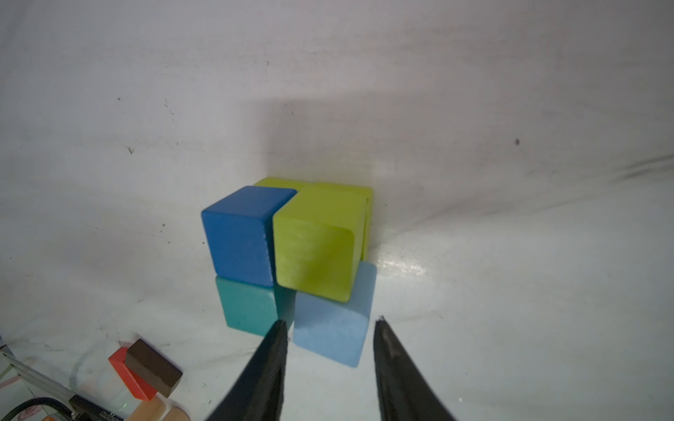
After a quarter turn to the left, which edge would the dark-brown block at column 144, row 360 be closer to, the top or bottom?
bottom
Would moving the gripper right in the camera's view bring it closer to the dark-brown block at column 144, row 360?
no
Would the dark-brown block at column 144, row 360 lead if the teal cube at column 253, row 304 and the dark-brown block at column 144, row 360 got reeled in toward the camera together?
no
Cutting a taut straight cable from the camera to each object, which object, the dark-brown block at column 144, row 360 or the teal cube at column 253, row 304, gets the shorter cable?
the teal cube
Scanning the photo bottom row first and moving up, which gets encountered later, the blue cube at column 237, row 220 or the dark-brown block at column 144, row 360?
the blue cube
